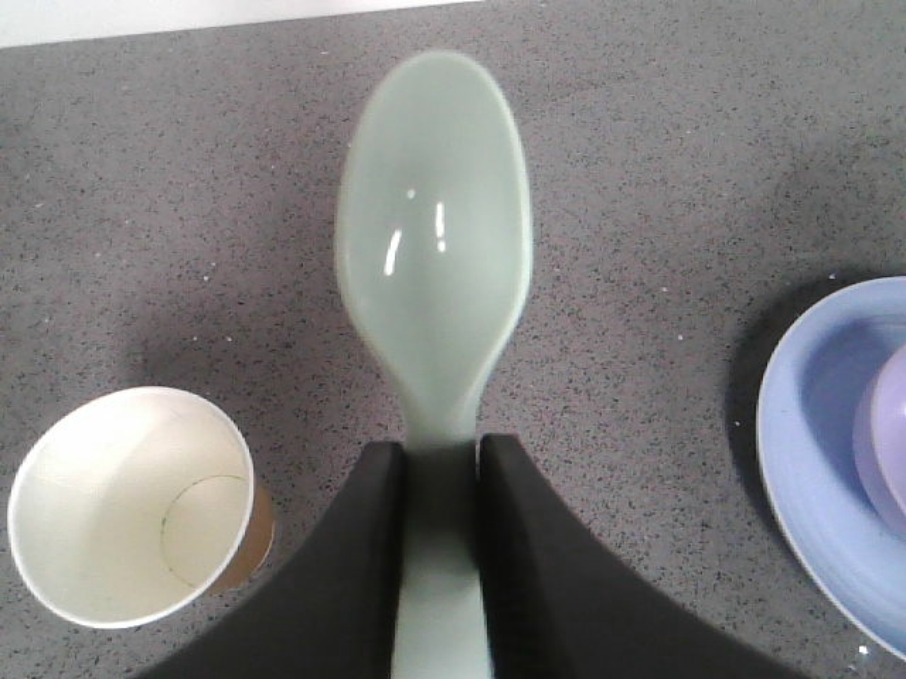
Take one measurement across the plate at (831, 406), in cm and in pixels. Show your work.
Actual span ~ 17.4 cm
Edge pixels: (831, 294), (831, 600)
Span in the image = 600 - 294 = 306 px
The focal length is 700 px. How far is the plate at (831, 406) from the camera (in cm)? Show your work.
Depth = focal length * actual span / span in the image = 700 * 17.4 / 306 = 39.8 cm
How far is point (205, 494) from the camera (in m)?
0.390
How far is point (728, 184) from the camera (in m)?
0.480
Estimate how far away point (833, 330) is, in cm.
41.6
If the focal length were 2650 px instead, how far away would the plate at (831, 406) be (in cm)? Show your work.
Depth = focal length * actual span / span in the image = 2650 * 17.4 / 306 = 150.7 cm
